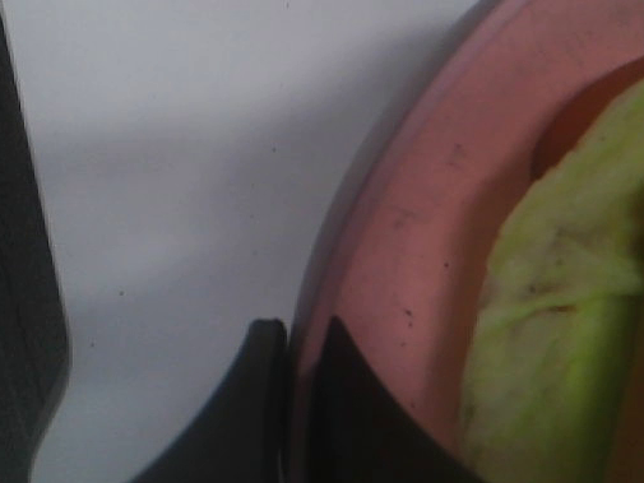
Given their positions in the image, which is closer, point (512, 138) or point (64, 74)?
point (512, 138)

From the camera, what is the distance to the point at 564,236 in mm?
129

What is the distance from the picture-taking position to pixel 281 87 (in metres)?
0.232

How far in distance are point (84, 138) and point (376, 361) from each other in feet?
0.443

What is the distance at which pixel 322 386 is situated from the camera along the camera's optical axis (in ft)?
0.304

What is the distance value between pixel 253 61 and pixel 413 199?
4.84 inches

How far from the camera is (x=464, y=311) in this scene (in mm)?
137

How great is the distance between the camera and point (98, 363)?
0.238 metres

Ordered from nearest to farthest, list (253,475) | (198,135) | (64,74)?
(253,475), (64,74), (198,135)

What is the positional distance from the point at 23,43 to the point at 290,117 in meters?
0.094

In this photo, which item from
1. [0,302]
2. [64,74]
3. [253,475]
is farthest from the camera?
[0,302]

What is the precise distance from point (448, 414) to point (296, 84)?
0.453 feet

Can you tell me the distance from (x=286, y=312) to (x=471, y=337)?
0.437ft

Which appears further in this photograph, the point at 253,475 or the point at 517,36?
the point at 517,36

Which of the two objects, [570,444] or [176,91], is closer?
[570,444]

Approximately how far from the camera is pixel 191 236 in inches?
9.32

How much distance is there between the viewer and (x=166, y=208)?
0.230m

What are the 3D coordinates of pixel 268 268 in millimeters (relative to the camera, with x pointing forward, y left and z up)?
(253, 21, -11)

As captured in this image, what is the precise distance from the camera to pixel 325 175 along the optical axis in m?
0.250

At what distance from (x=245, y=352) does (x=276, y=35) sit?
0.154 m

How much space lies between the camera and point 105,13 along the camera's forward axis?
20.2cm

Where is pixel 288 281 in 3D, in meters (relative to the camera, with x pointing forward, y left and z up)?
(0.258, 0.013, -0.016)

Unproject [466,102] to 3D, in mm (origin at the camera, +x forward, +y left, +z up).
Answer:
(122, -28, 27)
